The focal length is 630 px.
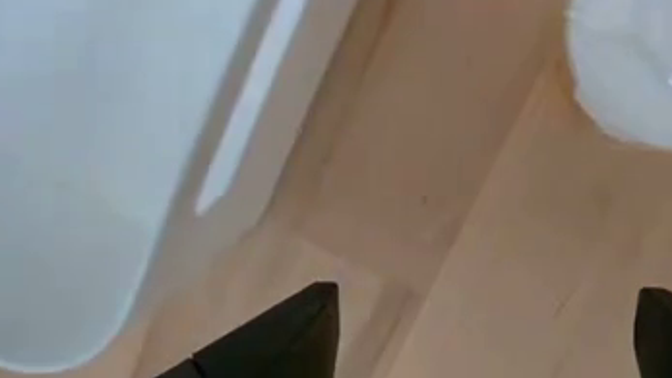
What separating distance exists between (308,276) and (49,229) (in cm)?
7.9

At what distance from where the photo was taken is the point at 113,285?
18.0 cm

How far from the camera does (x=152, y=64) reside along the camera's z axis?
0.655 ft

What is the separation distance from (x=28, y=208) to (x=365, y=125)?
110 mm

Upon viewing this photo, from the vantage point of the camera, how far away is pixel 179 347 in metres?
0.217

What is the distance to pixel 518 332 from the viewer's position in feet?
0.609

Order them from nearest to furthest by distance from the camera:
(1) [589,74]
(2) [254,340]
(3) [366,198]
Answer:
(2) [254,340] → (1) [589,74] → (3) [366,198]

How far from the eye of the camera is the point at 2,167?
21.6 centimetres

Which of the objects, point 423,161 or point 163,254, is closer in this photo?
point 163,254

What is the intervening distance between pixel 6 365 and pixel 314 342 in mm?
74

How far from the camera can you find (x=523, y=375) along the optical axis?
18.7cm

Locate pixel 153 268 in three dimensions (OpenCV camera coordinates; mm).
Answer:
(-35, 16, 128)

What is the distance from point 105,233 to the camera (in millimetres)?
206

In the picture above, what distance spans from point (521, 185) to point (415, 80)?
4.4 centimetres

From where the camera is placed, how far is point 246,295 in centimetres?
20.8

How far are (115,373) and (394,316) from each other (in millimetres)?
100

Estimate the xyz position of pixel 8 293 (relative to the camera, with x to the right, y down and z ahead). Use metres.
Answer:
(-0.076, 0.025, 0.158)

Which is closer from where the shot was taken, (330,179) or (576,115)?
(576,115)

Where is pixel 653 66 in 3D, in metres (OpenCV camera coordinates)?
(0.058, -0.023, 0.108)

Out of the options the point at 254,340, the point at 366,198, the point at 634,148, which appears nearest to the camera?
the point at 254,340

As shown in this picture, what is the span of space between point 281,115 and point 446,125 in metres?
0.048

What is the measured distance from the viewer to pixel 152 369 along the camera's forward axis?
221 millimetres
